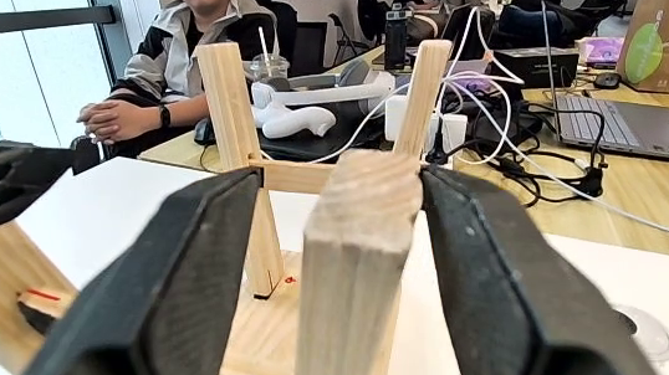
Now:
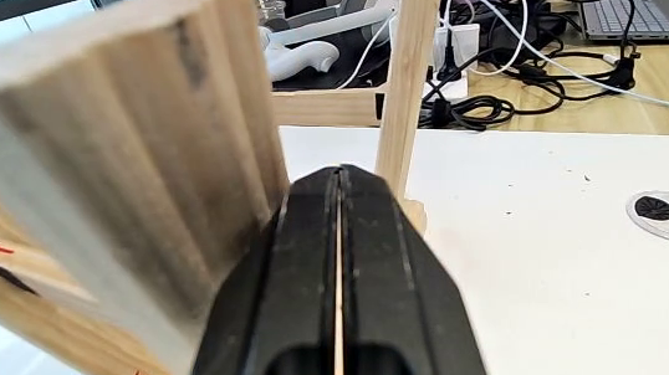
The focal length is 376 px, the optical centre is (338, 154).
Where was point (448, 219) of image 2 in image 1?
[430, 308]
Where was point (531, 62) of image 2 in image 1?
[510, 156]
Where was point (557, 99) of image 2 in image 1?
[533, 197]
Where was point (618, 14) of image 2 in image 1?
[589, 123]
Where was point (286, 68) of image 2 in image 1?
[285, 127]
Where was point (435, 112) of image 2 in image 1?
hidden
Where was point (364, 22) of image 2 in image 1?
[362, 96]
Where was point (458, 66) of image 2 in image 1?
[446, 152]
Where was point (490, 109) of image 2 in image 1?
hidden
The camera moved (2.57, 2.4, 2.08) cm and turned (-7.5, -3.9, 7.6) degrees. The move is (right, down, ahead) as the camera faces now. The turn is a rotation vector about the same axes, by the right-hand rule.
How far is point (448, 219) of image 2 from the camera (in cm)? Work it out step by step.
Same point in image 1: (430, 308)
Lens distortion: small
With the camera's turn undone = (430, 308) rotated by (7.5, 3.9, -7.6) degrees = (469, 241)
Disparity in y = 241 - 219 = 22 px
Pixels from centre = 241 - 154 = 87 px
Depth = (focal length * move down - pixels from centre * move ahead) / disparity = (376 * 2.4 - 87 * 2.08) / 22 = (902.4 - 180.96) / 22 = 721.44 / 22 = 32.8 cm
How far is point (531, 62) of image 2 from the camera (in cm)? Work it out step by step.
Same point in image 1: (510, 156)
Lens distortion: small
With the camera's turn undone = (510, 156) rotated by (7.5, 3.9, -7.6) degrees = (540, 80)
Disparity in y = 80 - 62 = 18 px
Pixels from centre = 80 - 154 = -74 px
Depth = (focal length * move down - pixels from centre * move ahead) / disparity = (376 * 2.4 - (-74) * 2.08) / 18 = (902.4 - (-153.92)) / 18 = 1056.32 / 18 = 58.7 cm
